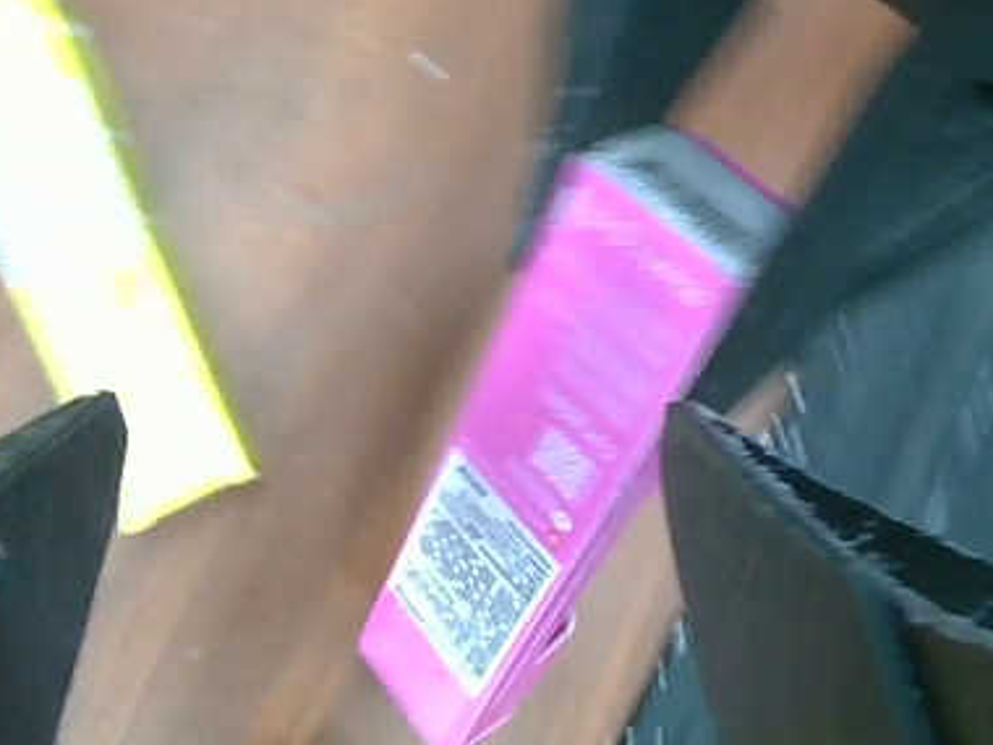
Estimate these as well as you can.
From the tips of the fingers, how far is it to the pink carton at (657,233) in inches? 2
Horizontal alignment with the yellow toothpaste at (6,77) requires moving which way, left or right? left
how far do the fingers have to go forward to get to the yellow toothpaste at (6,77)
(Unit: inches) 6
